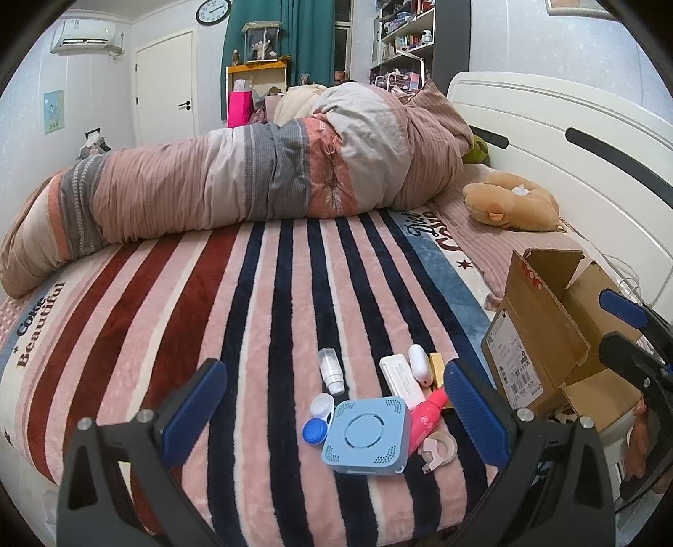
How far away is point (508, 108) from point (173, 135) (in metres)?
3.262

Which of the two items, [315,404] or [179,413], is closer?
[179,413]

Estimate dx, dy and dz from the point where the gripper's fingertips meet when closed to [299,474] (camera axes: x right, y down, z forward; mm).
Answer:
(-37, 162, 82)

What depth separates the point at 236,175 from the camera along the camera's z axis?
50.6cm

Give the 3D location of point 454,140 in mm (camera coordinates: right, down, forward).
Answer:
(328, -397, 576)

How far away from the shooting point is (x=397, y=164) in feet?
1.805

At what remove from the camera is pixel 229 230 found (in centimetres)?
59.2

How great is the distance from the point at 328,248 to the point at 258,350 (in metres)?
0.287

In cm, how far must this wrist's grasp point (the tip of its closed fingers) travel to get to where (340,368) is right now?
18.9

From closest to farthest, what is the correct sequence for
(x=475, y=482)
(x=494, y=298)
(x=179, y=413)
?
(x=179, y=413), (x=475, y=482), (x=494, y=298)

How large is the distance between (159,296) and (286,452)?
0.355 metres

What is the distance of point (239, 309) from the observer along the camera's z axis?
395 mm

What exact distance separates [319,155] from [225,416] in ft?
1.812

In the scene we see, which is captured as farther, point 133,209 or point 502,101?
point 502,101

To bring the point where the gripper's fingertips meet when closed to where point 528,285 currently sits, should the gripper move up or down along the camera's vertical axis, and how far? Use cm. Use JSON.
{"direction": "up", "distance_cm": 3.4}

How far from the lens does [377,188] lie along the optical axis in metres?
0.604

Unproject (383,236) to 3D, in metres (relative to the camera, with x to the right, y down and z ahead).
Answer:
(0.114, -0.114, 0.602)

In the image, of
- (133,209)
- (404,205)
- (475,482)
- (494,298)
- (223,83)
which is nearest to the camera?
(475,482)

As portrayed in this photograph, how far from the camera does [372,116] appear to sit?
49.8 centimetres

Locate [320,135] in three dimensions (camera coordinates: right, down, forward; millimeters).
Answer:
(-37, -363, 553)

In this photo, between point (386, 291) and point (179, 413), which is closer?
point (179, 413)

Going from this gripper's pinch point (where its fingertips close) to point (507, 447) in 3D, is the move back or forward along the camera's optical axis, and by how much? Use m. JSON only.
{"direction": "back", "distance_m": 0.077}

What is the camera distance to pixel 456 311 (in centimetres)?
40.9

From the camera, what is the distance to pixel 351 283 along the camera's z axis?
1.504 feet

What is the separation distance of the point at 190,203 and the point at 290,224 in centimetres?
25.5

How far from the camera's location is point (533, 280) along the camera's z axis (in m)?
0.212

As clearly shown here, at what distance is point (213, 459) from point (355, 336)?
0.251 metres
